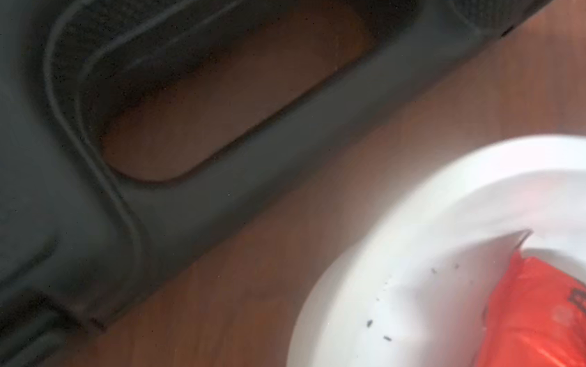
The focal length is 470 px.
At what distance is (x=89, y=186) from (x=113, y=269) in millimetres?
14

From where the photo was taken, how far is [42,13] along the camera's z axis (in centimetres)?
8.3

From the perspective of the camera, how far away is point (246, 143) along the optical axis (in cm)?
10.1

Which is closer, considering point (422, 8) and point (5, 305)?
point (5, 305)

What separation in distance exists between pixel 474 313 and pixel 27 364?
0.125 metres

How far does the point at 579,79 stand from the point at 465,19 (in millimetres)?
93

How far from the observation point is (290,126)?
0.342ft

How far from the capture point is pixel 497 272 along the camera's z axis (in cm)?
15.0

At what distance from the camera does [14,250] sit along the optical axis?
7.3 centimetres

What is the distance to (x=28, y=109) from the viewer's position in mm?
81

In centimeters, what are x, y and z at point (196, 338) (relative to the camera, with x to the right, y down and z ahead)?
(-2.8, 4.4, 13.5)

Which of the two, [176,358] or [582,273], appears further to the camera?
[582,273]

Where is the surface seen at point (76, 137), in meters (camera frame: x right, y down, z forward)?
(-0.038, -0.007, 0.087)

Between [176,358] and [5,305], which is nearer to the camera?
[5,305]

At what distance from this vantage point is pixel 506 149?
0.087m

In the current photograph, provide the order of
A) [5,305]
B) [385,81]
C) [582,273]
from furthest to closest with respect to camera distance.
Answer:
[582,273]
[385,81]
[5,305]

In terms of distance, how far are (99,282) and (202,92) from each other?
0.261ft

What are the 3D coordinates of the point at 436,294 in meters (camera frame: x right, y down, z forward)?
(0.046, 0.034, 0.145)

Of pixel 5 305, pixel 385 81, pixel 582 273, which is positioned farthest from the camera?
pixel 582 273

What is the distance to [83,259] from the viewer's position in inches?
3.02

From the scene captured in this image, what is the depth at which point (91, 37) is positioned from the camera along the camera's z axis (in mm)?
92

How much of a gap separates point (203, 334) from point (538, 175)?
97mm
